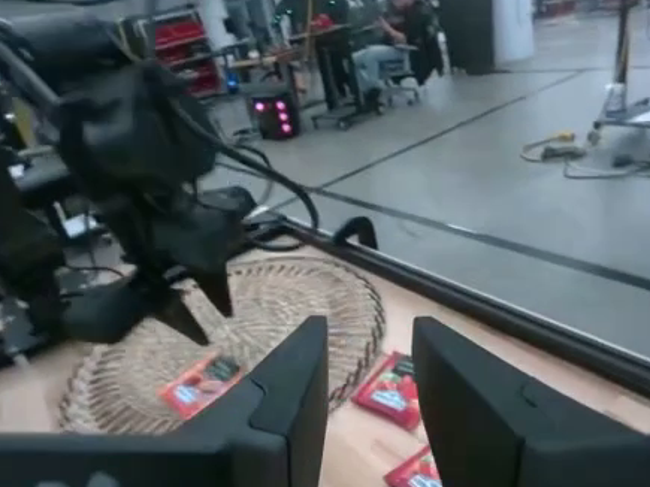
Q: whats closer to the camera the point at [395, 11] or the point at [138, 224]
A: The point at [138, 224].
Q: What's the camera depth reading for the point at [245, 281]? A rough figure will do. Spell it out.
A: Sixty-eight centimetres.
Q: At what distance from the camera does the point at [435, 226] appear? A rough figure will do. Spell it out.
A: Two hundred sixty-five centimetres.
